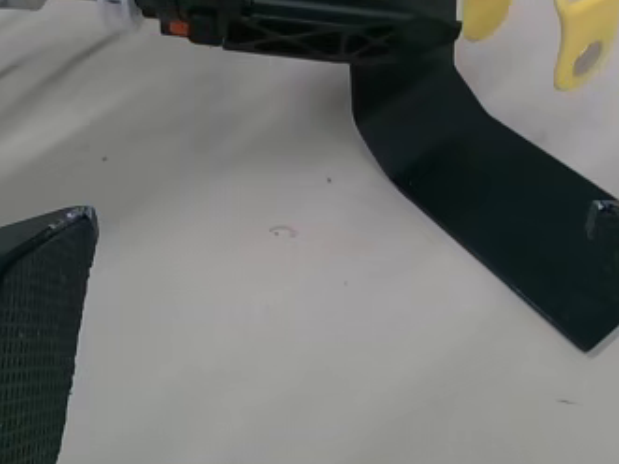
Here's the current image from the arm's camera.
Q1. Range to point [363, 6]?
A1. About 9.2 inches from the camera.

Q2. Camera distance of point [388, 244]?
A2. Maybe 10.9 inches.

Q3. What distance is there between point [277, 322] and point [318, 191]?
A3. Somewhere around 2.3 inches.

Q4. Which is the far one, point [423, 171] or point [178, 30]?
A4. I think point [423, 171].

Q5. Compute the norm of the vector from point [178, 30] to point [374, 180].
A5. It's about 3.9 inches.

